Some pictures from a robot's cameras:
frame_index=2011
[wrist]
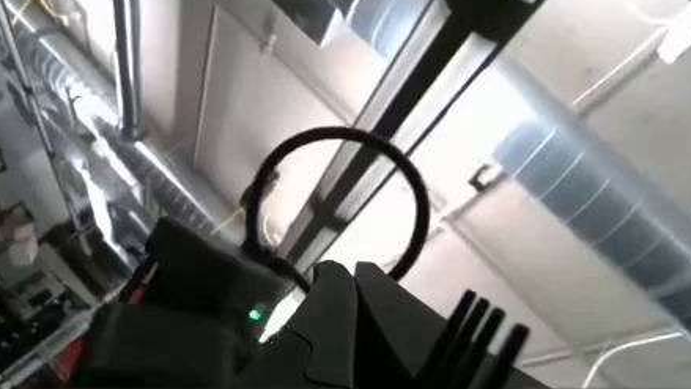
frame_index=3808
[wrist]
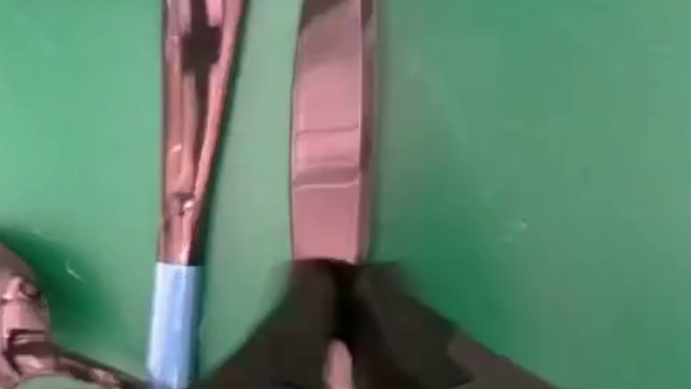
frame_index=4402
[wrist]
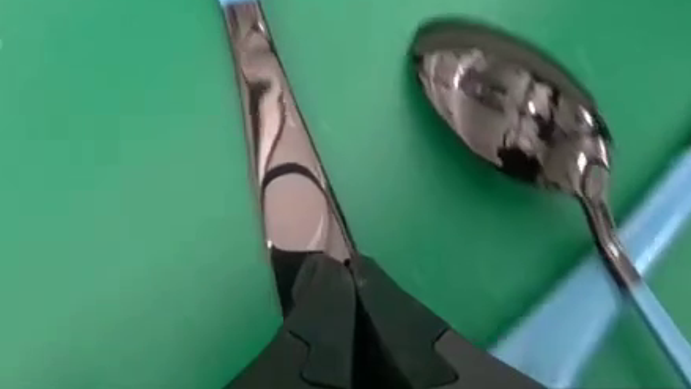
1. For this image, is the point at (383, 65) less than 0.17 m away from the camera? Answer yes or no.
Yes
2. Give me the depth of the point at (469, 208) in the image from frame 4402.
Approx. 0.10 m
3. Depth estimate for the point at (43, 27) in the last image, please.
Approx. 0.09 m
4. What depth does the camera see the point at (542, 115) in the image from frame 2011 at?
Approx. 1.71 m
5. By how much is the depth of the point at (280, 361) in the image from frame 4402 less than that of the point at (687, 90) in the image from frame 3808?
0.02 m
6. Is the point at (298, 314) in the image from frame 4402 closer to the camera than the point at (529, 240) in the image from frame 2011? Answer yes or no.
Yes
